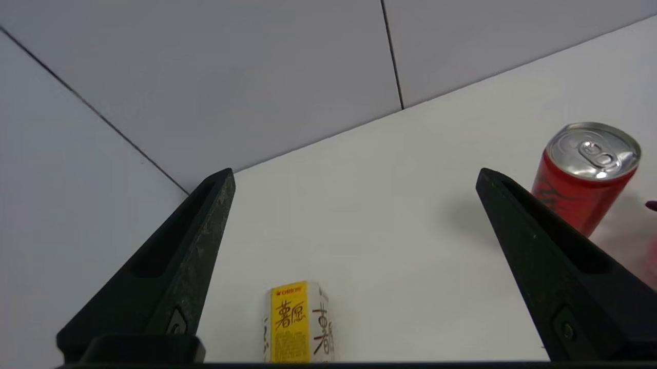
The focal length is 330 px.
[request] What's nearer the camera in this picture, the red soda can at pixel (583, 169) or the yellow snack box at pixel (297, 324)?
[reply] Of the red soda can at pixel (583, 169) and the yellow snack box at pixel (297, 324), the lower depth value goes to the red soda can.
